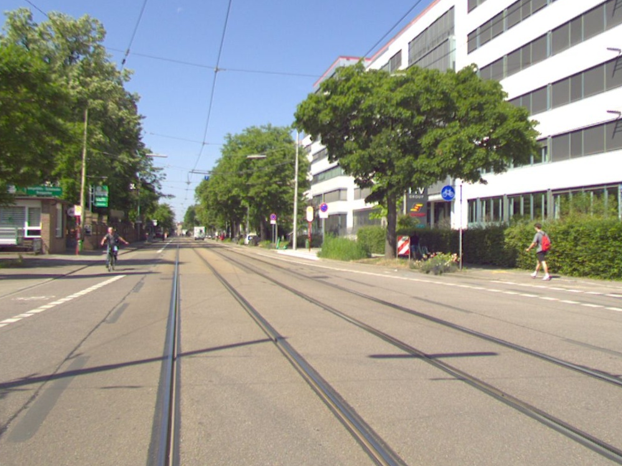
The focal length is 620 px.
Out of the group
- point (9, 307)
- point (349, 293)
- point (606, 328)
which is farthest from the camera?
point (349, 293)

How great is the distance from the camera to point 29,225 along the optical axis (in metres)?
38.8

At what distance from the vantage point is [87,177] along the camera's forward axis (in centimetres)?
5015

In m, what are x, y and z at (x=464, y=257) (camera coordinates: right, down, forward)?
(7.41, 1.15, 29.65)

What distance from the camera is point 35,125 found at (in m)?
30.1

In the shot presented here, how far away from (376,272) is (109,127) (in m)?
43.4

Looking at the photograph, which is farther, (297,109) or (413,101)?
(297,109)

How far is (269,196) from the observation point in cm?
6175

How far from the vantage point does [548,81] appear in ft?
119

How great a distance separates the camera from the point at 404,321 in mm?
10930

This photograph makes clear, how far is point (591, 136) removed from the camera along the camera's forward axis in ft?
107

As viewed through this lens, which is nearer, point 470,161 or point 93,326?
point 93,326

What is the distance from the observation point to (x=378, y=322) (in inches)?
431

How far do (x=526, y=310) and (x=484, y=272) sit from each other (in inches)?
467

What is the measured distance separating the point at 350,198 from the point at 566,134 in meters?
45.4

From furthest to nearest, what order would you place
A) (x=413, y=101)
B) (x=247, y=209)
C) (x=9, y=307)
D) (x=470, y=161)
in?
(x=247, y=209)
(x=413, y=101)
(x=470, y=161)
(x=9, y=307)

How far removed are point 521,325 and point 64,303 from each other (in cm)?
989

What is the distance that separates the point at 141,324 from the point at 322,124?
19.4 m

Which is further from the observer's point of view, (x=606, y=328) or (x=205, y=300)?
(x=205, y=300)

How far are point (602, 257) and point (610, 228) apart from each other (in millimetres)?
1000

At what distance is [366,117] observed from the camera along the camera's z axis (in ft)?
88.9

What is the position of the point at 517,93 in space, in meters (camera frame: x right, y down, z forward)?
(13.42, -8.78, 39.70)

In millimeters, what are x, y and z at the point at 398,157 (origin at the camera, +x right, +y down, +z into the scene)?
(3575, -2988, 25127)
